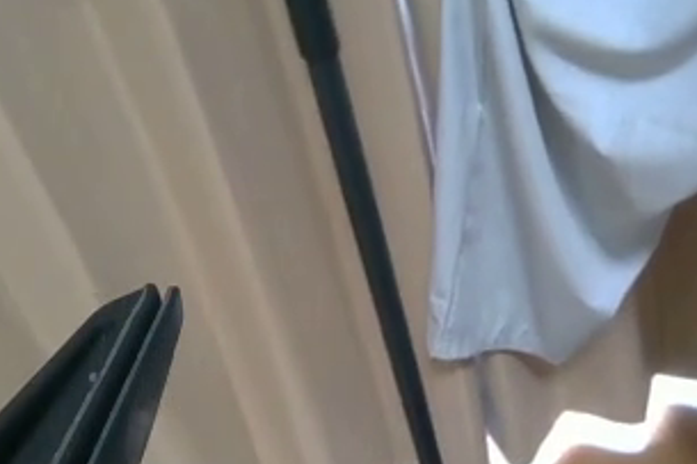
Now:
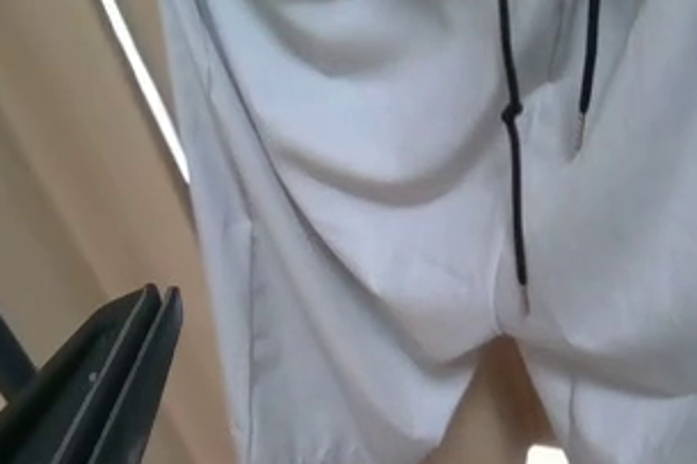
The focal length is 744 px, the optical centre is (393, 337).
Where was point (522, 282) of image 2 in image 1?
out of view
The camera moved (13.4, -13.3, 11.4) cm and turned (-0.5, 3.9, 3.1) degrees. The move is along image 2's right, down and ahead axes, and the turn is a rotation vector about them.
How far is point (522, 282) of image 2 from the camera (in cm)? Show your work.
In image 1: out of view, so can't triangulate
Estimated depth: about 42.2 cm
